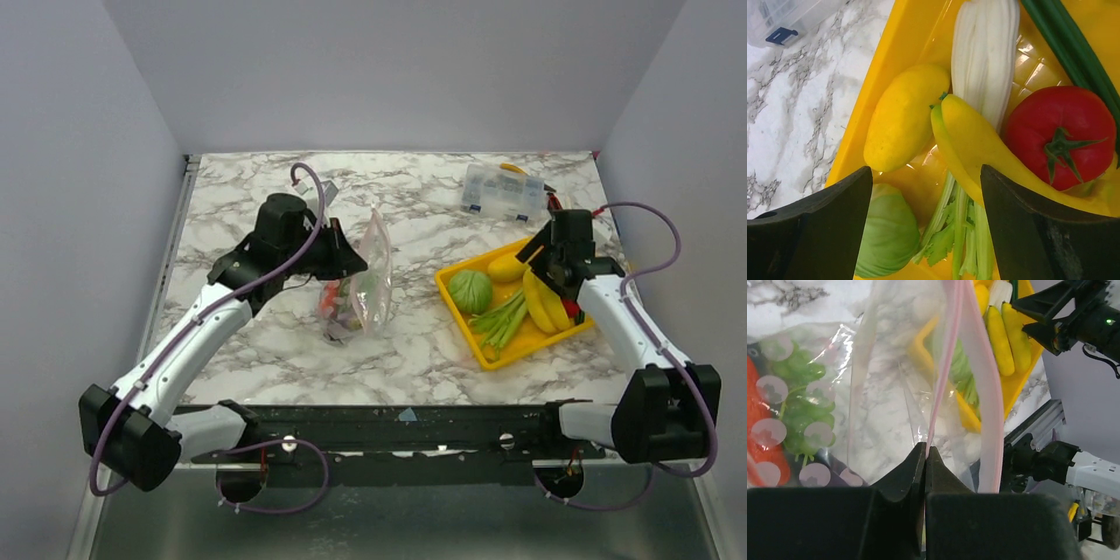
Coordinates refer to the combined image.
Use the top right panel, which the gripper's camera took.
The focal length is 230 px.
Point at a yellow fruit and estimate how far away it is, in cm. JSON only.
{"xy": [901, 114], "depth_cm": 20.4}
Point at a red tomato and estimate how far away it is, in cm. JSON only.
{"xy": [1062, 134], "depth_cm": 15.8}
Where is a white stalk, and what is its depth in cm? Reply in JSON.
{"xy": [986, 52], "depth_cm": 18.2}
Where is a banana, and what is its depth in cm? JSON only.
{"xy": [980, 151], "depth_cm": 15.6}
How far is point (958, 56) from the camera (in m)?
0.197
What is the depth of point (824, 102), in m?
0.301
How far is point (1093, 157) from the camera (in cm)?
15.9
